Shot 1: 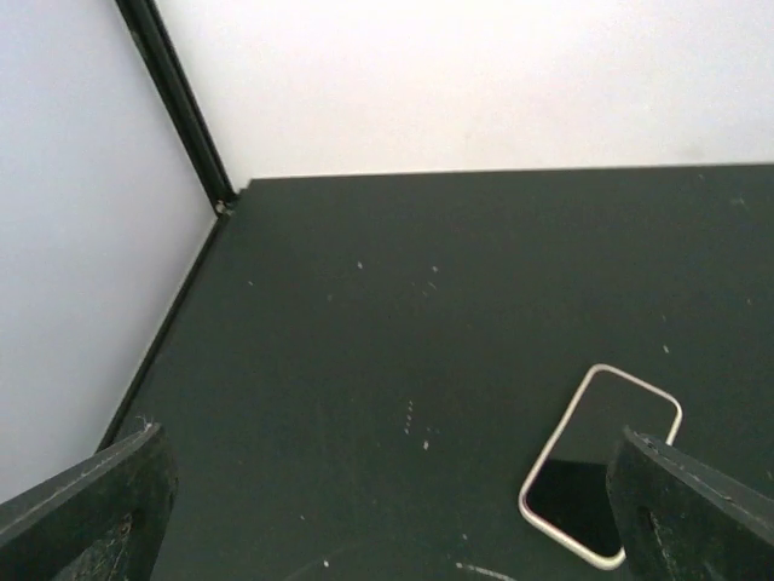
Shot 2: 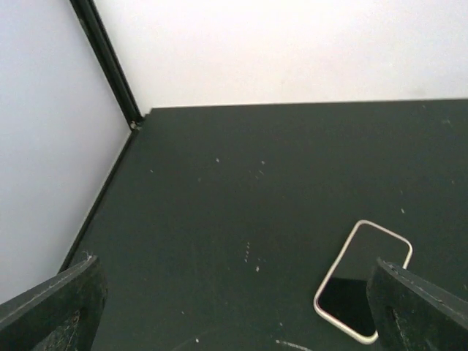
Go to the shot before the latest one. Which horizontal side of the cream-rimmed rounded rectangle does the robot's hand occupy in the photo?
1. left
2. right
1
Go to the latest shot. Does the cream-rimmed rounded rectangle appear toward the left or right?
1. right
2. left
1
